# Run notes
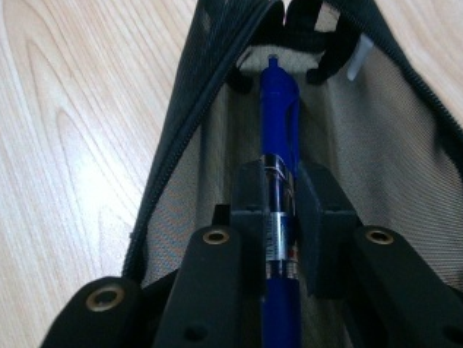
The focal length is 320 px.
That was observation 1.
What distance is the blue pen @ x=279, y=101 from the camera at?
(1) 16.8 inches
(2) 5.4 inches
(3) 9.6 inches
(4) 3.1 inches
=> 2
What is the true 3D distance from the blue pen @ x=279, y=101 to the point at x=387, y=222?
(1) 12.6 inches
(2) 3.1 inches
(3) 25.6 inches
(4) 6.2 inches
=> 2
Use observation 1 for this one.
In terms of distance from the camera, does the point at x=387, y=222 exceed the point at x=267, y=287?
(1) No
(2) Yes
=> 2
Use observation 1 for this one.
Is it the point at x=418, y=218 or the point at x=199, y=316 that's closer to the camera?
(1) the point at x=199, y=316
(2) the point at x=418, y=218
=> 1
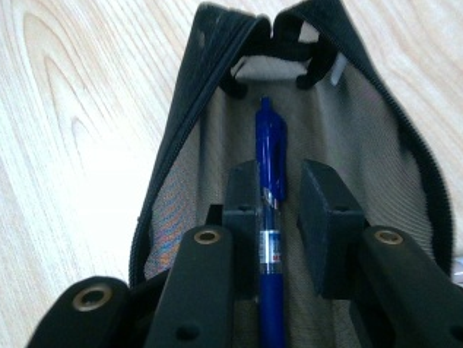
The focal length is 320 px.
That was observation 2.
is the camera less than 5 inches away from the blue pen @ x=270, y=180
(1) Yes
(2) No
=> 2
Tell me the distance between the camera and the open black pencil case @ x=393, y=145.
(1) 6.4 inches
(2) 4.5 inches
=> 2
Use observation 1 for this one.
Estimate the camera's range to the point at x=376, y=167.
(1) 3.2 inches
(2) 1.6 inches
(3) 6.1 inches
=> 3
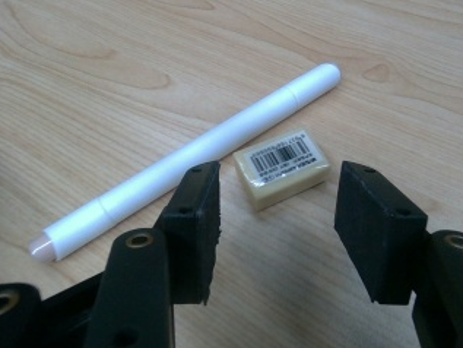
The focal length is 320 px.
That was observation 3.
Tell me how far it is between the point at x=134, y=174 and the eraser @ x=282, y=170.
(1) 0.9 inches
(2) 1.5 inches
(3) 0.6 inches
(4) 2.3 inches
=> 4
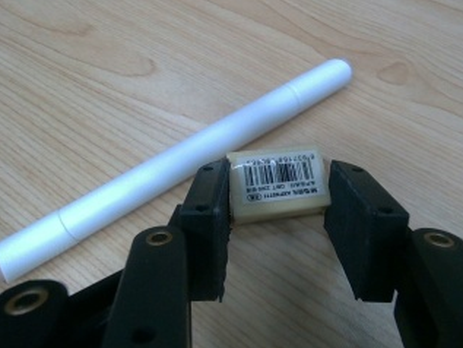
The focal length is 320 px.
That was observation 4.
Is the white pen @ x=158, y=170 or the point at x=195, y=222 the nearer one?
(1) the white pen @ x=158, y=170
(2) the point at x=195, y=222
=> 2
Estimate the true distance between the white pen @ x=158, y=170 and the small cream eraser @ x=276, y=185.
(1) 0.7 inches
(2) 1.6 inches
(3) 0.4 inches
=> 2
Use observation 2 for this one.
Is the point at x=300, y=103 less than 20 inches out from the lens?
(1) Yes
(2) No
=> 1
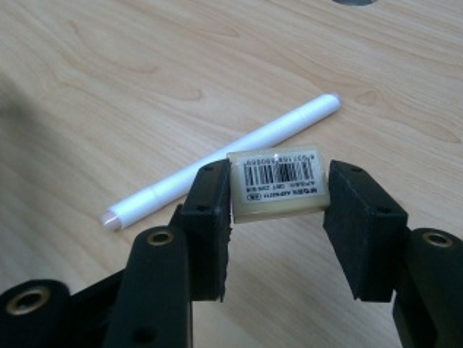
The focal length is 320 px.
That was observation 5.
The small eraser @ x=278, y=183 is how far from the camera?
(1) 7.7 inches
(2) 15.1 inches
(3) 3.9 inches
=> 3
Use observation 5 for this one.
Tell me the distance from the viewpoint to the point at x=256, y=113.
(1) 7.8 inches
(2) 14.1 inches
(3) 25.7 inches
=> 1
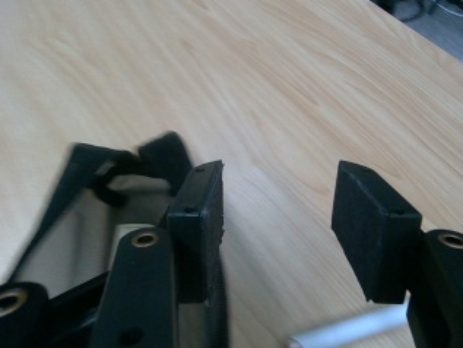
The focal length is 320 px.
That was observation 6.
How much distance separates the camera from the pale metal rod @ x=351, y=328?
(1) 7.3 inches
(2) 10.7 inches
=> 1
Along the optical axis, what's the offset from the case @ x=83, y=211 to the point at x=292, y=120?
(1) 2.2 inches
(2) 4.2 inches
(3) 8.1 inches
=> 1
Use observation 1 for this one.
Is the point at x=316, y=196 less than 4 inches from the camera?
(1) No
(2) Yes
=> 2
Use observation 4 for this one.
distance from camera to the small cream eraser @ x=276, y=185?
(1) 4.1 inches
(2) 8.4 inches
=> 1
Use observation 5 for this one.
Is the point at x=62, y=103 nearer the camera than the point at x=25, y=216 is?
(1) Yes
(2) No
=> 2
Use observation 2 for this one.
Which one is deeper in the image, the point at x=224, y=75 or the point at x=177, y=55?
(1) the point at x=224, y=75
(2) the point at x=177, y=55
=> 2
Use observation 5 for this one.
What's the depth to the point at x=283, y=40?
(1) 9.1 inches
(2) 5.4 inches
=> 1
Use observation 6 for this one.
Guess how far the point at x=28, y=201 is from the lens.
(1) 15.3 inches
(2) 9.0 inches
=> 2
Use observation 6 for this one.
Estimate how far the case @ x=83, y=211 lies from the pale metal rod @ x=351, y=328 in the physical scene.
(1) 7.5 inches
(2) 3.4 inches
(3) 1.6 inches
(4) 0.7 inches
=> 1
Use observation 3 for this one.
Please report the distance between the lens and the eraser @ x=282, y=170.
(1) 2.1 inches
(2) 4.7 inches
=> 2
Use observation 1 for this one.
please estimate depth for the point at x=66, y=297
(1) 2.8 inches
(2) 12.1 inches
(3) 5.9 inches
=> 3
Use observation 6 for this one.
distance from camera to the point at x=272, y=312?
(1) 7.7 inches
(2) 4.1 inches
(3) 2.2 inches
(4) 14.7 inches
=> 1
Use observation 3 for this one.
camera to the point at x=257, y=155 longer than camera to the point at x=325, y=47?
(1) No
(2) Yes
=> 1
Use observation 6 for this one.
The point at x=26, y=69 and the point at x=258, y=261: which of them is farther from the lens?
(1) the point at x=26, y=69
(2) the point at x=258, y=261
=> 1
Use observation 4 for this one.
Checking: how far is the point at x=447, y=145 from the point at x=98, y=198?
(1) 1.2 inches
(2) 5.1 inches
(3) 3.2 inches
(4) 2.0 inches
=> 2
